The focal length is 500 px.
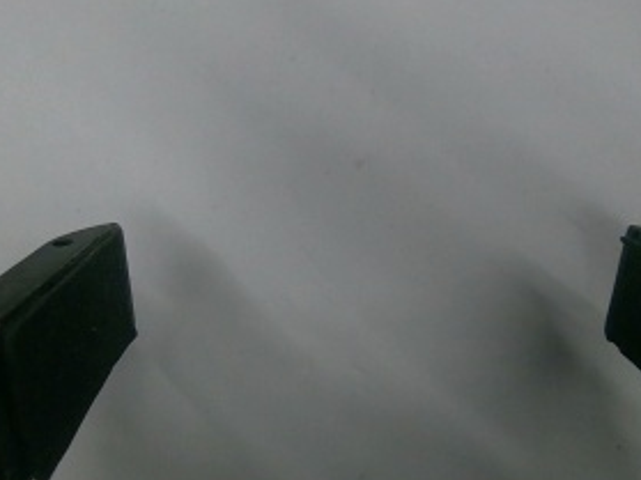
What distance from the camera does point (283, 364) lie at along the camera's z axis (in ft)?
0.339

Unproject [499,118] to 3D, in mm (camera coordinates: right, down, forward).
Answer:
(41, -28, 113)

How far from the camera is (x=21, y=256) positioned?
10.6 cm

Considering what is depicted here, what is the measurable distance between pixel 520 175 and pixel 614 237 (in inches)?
0.97

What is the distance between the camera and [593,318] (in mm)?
106

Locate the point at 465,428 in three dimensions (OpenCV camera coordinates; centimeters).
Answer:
(3.0, 3.9, 10.2)

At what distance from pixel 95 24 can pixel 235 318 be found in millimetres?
76

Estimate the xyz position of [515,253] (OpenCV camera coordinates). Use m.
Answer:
(0.043, 0.003, 0.108)

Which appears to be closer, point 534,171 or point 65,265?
point 65,265

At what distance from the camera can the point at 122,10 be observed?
0.116 m

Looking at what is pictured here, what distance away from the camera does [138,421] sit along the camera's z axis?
101 mm

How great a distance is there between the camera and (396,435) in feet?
0.334

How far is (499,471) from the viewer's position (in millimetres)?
101

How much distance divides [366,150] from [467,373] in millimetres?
52

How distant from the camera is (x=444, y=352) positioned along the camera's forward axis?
105 mm

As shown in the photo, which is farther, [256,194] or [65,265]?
[256,194]

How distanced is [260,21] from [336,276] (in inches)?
2.46

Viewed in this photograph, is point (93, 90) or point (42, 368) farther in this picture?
point (93, 90)

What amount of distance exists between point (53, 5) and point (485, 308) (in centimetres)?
12.1

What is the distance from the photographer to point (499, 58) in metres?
0.115

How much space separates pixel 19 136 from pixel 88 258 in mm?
59
